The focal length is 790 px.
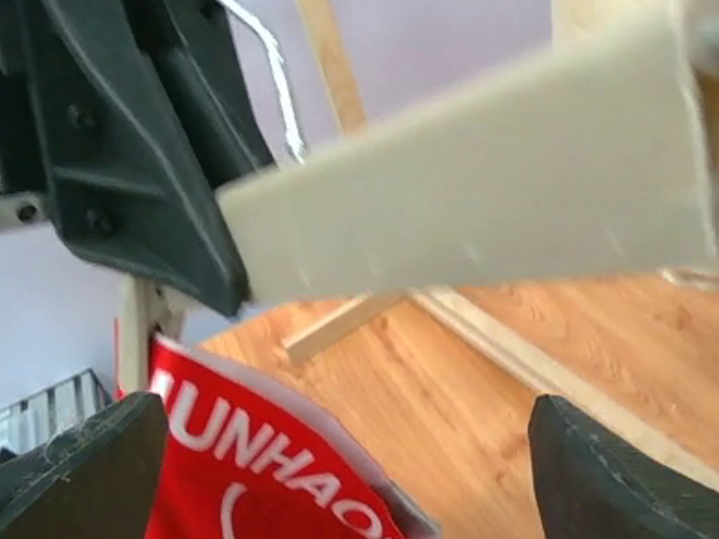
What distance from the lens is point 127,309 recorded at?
0.833ft

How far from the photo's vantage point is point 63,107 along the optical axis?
217 millimetres

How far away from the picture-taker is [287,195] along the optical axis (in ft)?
0.515

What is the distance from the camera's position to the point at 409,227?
0.123 metres

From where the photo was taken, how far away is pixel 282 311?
823 mm

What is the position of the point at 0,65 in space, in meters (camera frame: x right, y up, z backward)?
(-0.096, 0.054, -0.216)

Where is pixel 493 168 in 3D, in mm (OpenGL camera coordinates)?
(17, 13, -103)

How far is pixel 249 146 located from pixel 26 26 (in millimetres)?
67

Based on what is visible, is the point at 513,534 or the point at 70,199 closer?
the point at 70,199

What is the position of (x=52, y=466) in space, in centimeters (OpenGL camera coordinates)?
(-4.1, -2.6, -10.5)

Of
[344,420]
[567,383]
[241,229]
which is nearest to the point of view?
[241,229]

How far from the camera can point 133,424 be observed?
13.1cm

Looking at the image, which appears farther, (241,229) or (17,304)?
(17,304)

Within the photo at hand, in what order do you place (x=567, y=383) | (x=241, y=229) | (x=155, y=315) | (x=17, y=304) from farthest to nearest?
(x=17, y=304)
(x=567, y=383)
(x=155, y=315)
(x=241, y=229)

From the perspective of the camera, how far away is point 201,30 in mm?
214

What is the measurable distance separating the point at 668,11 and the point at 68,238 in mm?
188

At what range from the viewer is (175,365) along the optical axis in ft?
0.830

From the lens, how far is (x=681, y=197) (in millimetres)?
80

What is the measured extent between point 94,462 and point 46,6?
0.432 feet

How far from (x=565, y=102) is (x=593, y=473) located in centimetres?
5.0

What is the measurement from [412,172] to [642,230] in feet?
0.138

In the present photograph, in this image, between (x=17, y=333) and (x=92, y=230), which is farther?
(x=17, y=333)

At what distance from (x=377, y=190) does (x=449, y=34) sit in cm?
72.5
